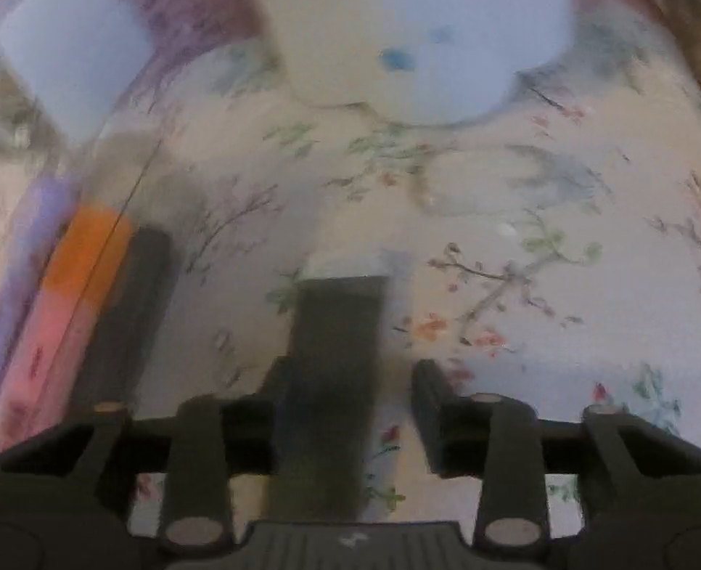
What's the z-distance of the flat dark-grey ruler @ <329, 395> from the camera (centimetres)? 17.3 centimetres
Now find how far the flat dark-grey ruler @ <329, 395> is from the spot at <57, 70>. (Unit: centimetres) 24.1 centimetres
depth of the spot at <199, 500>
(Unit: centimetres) 6.5 centimetres
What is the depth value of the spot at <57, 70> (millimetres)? 259 millimetres
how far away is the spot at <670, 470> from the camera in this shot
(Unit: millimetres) 69 millimetres
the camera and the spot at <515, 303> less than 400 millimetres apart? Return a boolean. true
